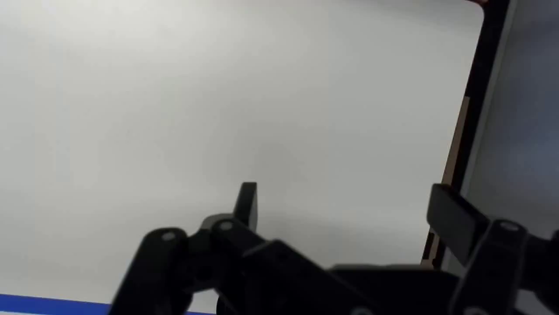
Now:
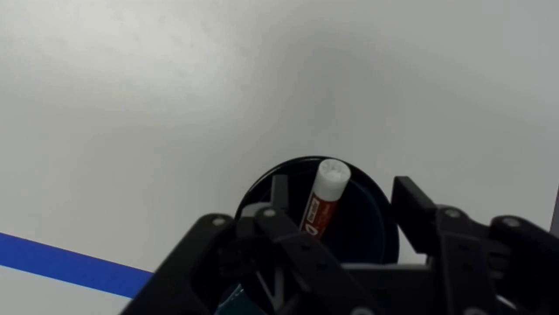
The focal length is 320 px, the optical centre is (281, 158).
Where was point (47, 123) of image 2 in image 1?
[91, 236]
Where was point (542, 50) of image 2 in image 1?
[420, 136]
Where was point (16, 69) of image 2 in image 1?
[64, 206]
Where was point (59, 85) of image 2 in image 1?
[94, 212]
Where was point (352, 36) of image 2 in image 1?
[284, 148]
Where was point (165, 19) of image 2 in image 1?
[154, 157]
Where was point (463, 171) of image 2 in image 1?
[364, 226]
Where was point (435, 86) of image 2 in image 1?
[344, 174]
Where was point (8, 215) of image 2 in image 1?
[81, 292]
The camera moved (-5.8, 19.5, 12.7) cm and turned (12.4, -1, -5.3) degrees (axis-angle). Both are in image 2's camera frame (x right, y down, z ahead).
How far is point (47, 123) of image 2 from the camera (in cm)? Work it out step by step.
In image 1: (91, 236)
Lens distortion: small
With the camera's turn undone = (91, 236) rotated by (-12.4, 1, 5.3) degrees = (75, 294)
Disparity in y = 294 - 123 = 171 px
Pixels from centre = 294 - 158 = 136 px
Depth = (focal length · move down - pixels from centre · move ahead) / disparity = (320 · 19.5 - 136 · 12.7) / 171 = (6240 - 1727.2) / 171 = 4512.8 / 171 = 26.4 cm
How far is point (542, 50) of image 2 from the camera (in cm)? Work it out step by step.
In image 1: (420, 136)
Lens distortion: small
With the camera's turn undone = (420, 136) rotated by (-12.4, 1, 5.3) degrees = (427, 219)
Disparity in y = 219 - 50 = 169 px
Pixels from centre = 219 - 158 = 61 px
Depth = (focal length · move down - pixels from centre · move ahead) / disparity = (320 · 19.5 - 61 · 12.7) / 169 = (6240 - 774.7) / 169 = 5465.3 / 169 = 32.3 cm
